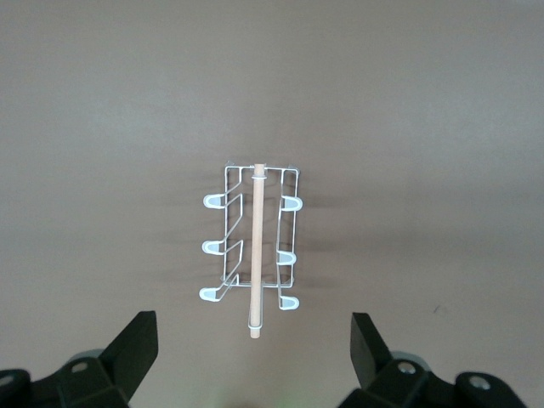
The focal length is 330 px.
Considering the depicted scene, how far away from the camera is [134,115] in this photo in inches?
23.22

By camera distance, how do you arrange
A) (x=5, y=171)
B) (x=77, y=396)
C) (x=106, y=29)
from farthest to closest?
(x=5, y=171)
(x=106, y=29)
(x=77, y=396)

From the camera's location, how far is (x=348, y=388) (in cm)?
68.7

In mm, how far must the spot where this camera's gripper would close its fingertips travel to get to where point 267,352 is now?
557

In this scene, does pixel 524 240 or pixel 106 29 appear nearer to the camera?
pixel 106 29

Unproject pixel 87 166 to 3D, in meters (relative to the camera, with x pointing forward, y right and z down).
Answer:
(0.603, -0.346, -0.077)

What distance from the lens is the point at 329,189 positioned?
2.026 feet

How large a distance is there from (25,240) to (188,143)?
0.367 meters

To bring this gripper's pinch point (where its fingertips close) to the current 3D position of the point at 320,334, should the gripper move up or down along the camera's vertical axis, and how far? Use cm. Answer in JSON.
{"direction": "down", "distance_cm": 19.5}

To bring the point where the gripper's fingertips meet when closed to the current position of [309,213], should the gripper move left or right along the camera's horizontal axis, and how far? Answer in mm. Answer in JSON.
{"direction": "right", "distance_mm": 77}

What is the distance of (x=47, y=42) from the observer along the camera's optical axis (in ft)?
1.861

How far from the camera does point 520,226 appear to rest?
63.5 cm

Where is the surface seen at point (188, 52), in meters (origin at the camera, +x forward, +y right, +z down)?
(0.574, -0.151, -0.272)

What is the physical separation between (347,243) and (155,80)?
0.462 metres

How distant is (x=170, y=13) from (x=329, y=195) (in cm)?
42.6

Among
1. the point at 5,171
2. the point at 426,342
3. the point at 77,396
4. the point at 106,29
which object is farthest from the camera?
the point at 426,342

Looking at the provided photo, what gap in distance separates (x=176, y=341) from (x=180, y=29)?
0.589 m

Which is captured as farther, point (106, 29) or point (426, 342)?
point (426, 342)

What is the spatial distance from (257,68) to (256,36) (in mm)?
54

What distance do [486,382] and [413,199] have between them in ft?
1.865

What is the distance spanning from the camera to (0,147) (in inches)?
23.43

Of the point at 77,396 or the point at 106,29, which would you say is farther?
the point at 106,29

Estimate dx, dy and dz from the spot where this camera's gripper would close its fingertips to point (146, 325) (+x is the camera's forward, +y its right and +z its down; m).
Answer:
(-0.027, -0.043, -0.013)

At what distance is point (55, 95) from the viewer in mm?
582

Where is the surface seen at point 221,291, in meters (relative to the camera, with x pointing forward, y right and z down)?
(0.646, -0.104, 0.165)

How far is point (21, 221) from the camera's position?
0.618 meters

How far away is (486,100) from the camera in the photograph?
1.952 ft
